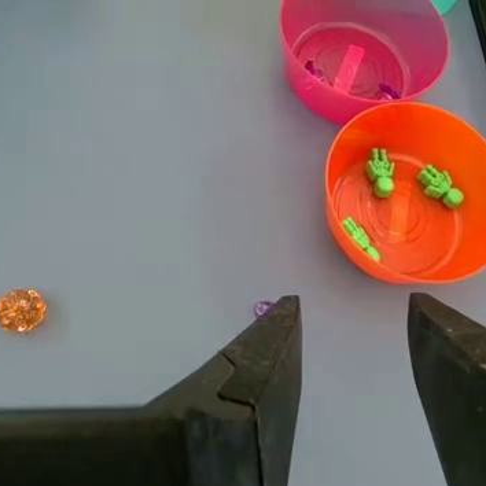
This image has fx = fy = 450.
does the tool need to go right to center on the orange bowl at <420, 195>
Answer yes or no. yes
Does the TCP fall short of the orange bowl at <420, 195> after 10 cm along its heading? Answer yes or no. yes
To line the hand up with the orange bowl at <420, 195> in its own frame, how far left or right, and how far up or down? 6.7 cm right, 2.1 cm down
